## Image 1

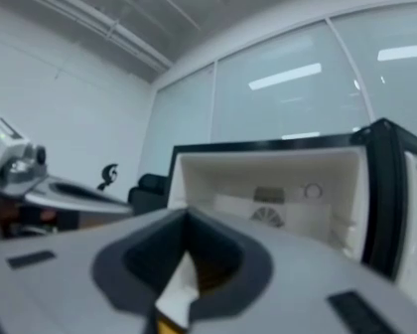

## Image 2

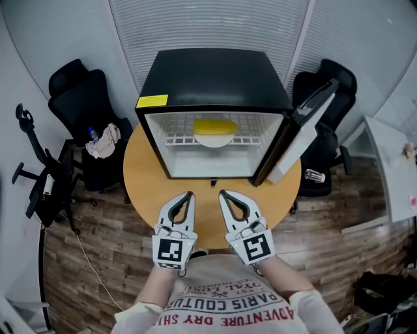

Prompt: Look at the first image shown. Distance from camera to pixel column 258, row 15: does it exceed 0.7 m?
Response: Yes.

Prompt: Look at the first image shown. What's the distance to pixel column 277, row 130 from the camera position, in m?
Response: 0.883 m.

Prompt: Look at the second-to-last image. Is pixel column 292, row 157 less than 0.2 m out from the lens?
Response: No.

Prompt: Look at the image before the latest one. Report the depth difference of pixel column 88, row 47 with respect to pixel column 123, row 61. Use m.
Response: -0.415 m.

